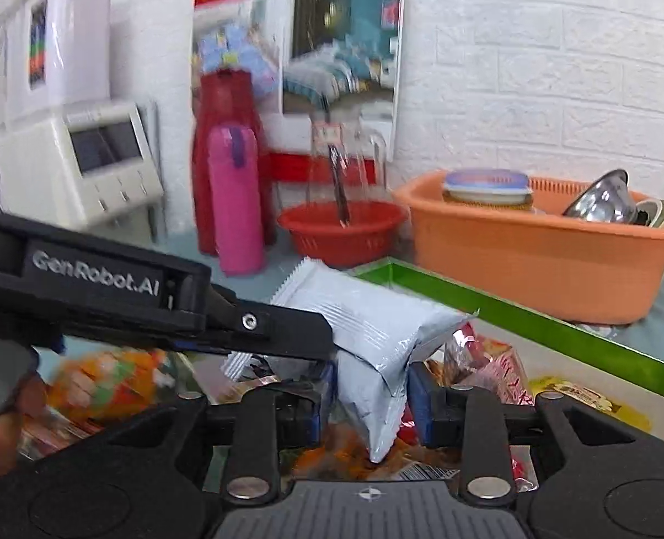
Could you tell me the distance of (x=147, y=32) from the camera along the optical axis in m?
0.705

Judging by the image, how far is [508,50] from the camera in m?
0.497

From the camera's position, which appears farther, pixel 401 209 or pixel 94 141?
pixel 94 141

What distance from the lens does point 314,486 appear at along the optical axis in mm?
58

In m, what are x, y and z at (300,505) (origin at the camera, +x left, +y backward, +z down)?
(0.005, -0.053, 0.035)

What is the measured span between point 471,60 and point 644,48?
276 mm

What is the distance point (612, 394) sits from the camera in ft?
0.703

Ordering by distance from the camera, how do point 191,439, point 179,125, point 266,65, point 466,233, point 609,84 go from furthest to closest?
1. point 179,125
2. point 266,65
3. point 609,84
4. point 466,233
5. point 191,439

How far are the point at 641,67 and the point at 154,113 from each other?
0.890 metres

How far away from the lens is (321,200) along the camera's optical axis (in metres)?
0.630

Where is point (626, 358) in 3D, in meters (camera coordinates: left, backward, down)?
(-0.184, -0.207, 0.057)

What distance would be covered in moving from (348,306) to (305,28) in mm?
590

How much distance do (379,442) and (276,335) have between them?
0.048 meters

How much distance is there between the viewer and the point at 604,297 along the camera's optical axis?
335 mm

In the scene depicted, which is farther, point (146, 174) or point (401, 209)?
point (146, 174)

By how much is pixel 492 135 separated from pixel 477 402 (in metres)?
0.559

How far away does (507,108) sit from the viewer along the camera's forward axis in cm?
53.0

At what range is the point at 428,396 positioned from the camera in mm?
98

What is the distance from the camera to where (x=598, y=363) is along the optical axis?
0.225m

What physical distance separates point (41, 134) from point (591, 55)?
3.034ft

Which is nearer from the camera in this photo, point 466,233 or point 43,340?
point 43,340

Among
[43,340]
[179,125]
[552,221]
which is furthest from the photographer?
[179,125]

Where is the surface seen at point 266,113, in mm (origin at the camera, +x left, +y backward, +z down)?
(115, -654, -261)
